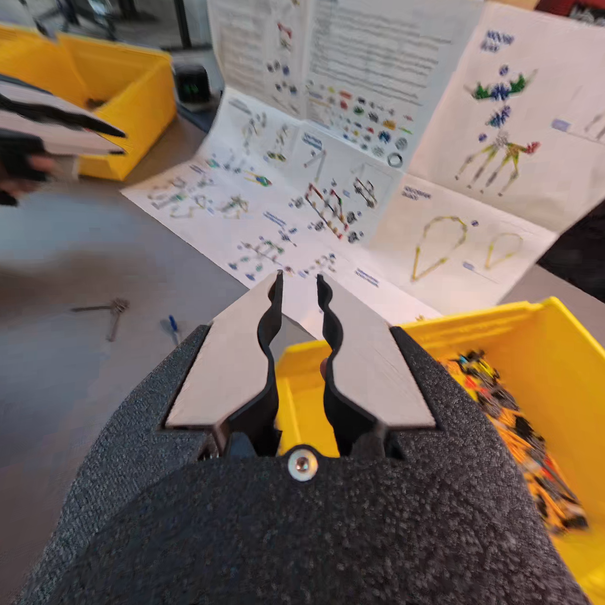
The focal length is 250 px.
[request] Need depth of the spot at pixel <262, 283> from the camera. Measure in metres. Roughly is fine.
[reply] 0.12m.
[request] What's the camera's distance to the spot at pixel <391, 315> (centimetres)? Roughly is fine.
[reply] 35cm.
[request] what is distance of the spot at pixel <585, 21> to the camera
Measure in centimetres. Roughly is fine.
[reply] 23cm.
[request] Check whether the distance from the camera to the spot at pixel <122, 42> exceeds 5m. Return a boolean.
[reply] False
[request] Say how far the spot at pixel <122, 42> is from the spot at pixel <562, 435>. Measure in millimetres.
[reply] 4189mm.
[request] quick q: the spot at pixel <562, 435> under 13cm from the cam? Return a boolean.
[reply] False
